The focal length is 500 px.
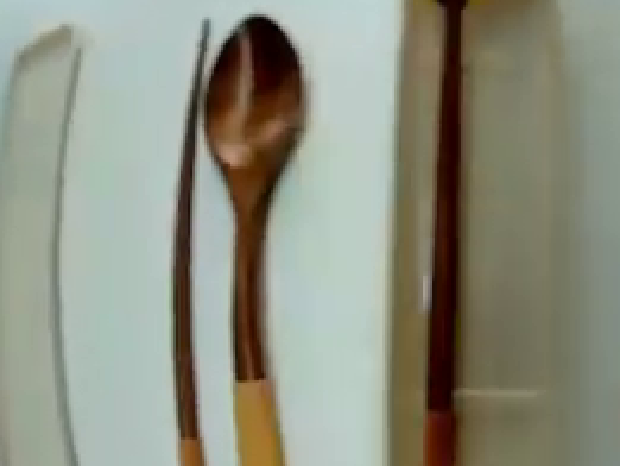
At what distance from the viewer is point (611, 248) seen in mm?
136

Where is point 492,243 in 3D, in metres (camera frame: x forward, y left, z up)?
(0.147, -0.056, -0.003)

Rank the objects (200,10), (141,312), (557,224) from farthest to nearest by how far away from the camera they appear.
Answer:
(200,10) > (141,312) > (557,224)

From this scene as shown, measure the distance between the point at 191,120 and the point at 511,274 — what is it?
13.4cm

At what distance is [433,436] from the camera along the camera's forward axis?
11.1 cm

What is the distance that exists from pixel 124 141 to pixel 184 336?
0.09 m

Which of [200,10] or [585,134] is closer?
[585,134]

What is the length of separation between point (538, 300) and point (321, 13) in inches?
5.36

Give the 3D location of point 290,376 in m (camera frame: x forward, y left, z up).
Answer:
(0.159, 0.007, -0.046)

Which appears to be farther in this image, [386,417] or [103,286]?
[103,286]

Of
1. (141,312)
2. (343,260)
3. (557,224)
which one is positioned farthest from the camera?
(141,312)

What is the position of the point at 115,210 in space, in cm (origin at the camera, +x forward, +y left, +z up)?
(19.7, 8.2, 1.1)

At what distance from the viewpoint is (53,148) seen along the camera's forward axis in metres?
0.22

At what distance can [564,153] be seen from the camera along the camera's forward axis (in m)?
0.15

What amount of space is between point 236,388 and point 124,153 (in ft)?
0.36

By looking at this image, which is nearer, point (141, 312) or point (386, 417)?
point (386, 417)

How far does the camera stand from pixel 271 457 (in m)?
0.15

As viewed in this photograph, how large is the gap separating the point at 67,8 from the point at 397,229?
0.23m

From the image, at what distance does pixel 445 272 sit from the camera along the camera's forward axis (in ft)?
0.41

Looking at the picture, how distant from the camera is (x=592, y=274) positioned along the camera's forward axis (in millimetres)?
136

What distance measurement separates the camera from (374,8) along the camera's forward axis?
180 mm

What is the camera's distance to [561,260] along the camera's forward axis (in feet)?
0.46

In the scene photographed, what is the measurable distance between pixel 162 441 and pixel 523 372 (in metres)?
0.13
